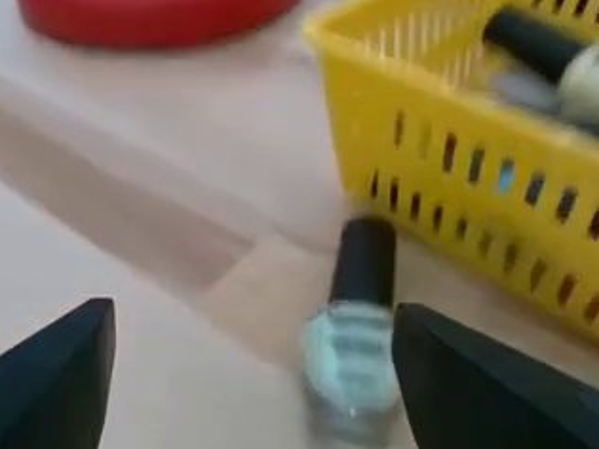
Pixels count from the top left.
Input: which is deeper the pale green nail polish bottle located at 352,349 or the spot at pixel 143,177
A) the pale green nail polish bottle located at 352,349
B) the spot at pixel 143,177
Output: B) the spot at pixel 143,177
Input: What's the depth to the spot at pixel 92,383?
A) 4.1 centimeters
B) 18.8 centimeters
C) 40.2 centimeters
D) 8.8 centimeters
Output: D) 8.8 centimeters
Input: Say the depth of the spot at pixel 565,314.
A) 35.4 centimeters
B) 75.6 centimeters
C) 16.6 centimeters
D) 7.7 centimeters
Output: C) 16.6 centimeters
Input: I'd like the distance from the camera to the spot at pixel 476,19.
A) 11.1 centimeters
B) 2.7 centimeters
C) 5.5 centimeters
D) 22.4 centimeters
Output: D) 22.4 centimeters
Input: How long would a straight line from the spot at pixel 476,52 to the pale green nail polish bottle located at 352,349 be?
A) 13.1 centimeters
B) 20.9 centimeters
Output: A) 13.1 centimeters
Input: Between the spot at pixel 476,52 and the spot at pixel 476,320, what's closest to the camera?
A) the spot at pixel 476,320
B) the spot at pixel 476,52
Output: A) the spot at pixel 476,320
